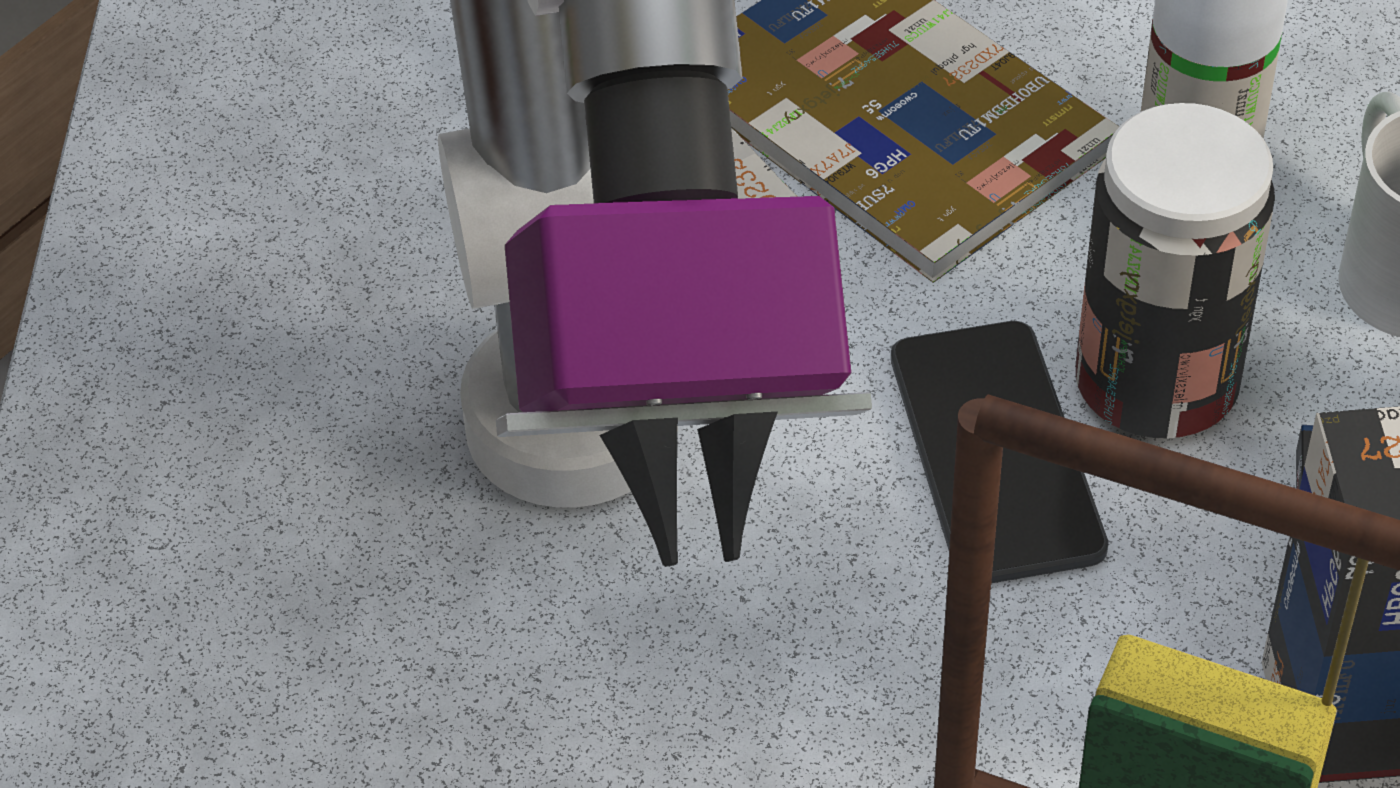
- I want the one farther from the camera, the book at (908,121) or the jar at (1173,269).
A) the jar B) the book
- B
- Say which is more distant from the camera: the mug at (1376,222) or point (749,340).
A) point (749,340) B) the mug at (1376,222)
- B
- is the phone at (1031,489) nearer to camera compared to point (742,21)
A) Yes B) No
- A
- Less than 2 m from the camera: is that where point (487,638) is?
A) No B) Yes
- B
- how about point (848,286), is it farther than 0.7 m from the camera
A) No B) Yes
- B
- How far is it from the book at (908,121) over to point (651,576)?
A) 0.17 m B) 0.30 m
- B
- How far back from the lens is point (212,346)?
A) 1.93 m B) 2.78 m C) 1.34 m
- C
